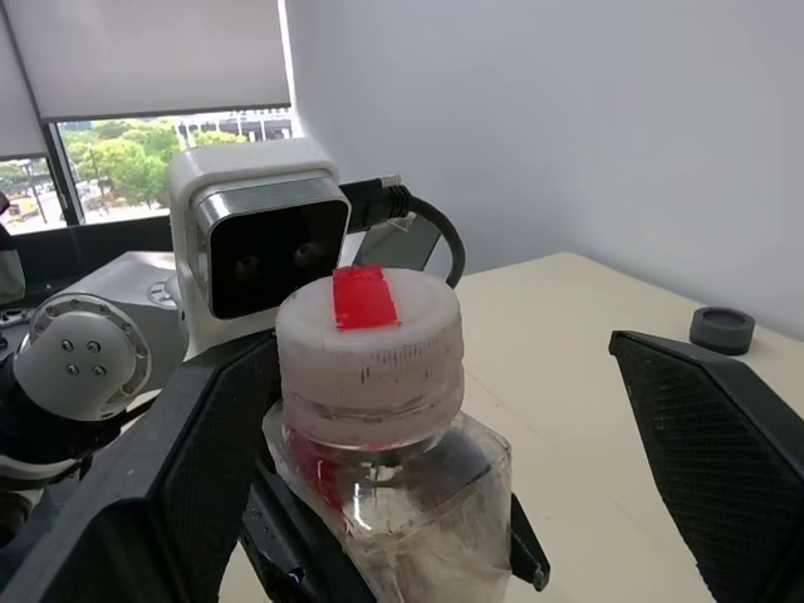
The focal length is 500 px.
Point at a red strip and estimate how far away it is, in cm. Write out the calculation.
Position in the image: (361, 294)
Opposite edges: (335, 300), (390, 295)
Size in the image = sqrt((390 - 335)^2 + (300 - 295)^2) = 55 px
Actual size: about 1.1 cm
Depth = focal length * actual size / size in the image = 500 * 1.1 / 55 = 10.0 cm
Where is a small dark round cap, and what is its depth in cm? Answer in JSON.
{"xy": [719, 329], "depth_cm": 53.9}
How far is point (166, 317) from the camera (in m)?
0.197
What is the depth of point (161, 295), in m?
0.202
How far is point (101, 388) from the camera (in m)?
0.205
